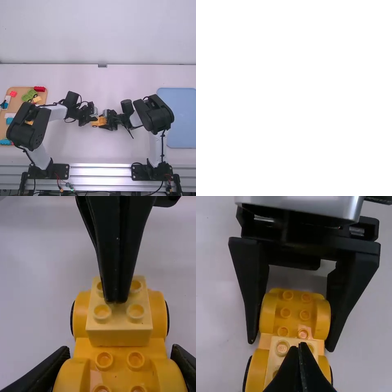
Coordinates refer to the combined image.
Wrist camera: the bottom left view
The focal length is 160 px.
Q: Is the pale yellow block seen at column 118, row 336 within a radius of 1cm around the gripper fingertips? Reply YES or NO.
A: NO
